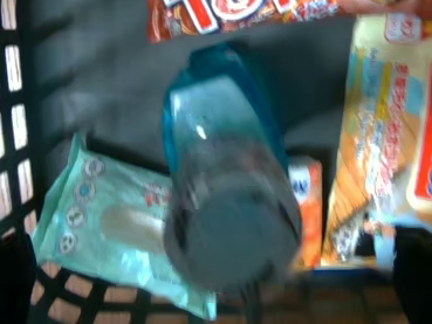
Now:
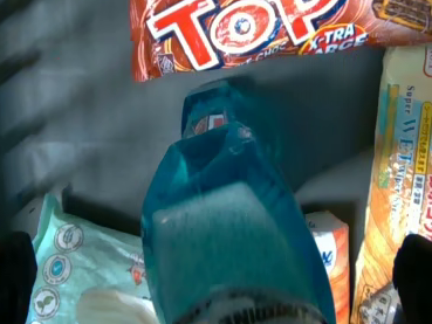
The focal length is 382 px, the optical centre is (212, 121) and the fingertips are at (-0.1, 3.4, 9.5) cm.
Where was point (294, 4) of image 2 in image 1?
out of view
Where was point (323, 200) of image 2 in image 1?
[304, 146]
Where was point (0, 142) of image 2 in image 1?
[38, 90]
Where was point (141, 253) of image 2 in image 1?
[151, 182]
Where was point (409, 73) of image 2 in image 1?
[373, 38]
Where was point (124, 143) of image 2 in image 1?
[139, 96]
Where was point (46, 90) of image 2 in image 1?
[76, 48]
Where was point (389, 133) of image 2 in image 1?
[356, 89]
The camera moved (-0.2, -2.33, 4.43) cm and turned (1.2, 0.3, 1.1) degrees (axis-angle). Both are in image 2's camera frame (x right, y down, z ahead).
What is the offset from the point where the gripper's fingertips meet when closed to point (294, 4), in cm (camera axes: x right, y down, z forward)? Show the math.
Same point in image 1: out of view, so can't triangulate
Depth by eye ~ 17.4 cm
Right of the camera = (x - centre x) * depth / focal length = (294 - 212) * 17.4 / 382 = 3.7 cm
Down from the camera = (y - centre y) * depth / focal length = (4 - 121) * 17.4 / 382 = -5.3 cm
From the fingertips = (right, down, depth) - fingertips = (3.7, -5.3, 17.4) - (-0.1, 3.4, 9.5) = (3.8, -8.7, 7.9) cm
Is that point where the fingertips would close? no
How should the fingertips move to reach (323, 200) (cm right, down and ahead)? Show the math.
Same point in image 1: (304, 146)
Lens distortion: small
With the camera's turn undone = (304, 146) rotated by (-1.2, -0.3, -1.1) degrees = (303, 152)
Disparity in y = 152 - 200 = -48 px
Pixels from centre = 152 - 121 = 31 px
Depth = (focal length * move down - pixels from centre * move ahead) / disparity = (382 * (-2.33) - 31 * 4.43) / (-48) = (-890.06 - 137.33) / (-48) = -1027.39 / (-48) = 21.4 cm
Right of the camera = (x - centre x) * depth / focal length = (323 - 212) * 21.4 / 382 = 6.2 cm
Down from the camera = (y - centre y) * depth / focal length = (200 - 121) * 21.4 / 382 = 4.4 cm
From the fingertips = (right, down, depth) - fingertips = (6.2, 4.4, 21.4) - (-0.1, 3.4, 9.5) = (6.3, 1.0, 11.9) cm
Is that point where the fingertips would close? no
